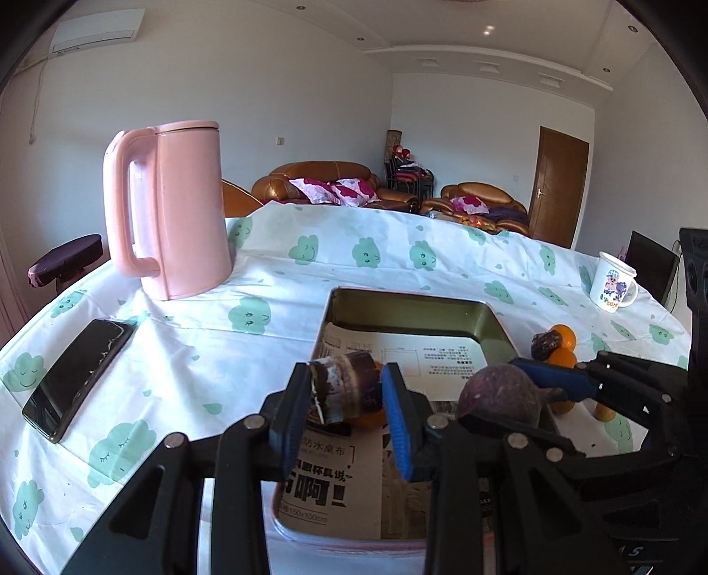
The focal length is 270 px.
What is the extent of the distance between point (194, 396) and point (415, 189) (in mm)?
4214

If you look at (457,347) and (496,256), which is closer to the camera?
(457,347)

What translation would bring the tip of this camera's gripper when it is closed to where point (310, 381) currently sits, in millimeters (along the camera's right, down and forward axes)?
(-14, -2, -23)

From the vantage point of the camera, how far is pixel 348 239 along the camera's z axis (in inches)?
16.60

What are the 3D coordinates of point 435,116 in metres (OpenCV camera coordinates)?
(1.475, -3.097, 3.546)

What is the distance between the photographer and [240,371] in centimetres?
19.7

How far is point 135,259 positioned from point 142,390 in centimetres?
14.0

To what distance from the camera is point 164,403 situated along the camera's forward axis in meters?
0.155

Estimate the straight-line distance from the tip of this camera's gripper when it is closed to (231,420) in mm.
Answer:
92

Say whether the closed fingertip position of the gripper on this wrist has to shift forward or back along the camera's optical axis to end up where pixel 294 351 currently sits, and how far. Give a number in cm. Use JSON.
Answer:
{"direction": "forward", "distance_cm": 9.5}

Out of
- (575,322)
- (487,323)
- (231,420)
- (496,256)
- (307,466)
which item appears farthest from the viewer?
(496,256)

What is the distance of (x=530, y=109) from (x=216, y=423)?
16.217 ft

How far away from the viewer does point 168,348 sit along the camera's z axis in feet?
0.663

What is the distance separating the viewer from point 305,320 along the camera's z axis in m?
0.265

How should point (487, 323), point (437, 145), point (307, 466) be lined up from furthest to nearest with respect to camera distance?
1. point (437, 145)
2. point (487, 323)
3. point (307, 466)

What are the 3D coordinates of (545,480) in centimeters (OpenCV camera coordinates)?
(5.3, 4.8, 4.5)

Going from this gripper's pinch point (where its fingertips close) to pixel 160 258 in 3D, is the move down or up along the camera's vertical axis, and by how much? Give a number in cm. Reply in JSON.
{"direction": "up", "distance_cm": 8.6}

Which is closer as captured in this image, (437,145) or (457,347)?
(457,347)

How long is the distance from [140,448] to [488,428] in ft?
0.656

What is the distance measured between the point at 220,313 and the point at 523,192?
4.543 m

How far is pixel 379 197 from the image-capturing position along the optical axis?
3.301 meters

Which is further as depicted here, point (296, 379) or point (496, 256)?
point (496, 256)

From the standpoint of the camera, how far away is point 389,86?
140.61 inches

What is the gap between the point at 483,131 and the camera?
10.643 feet

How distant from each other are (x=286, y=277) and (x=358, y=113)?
405.4 cm

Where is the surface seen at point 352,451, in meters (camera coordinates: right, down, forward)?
(0.003, 0.090, 0.147)

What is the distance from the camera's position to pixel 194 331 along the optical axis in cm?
23.4
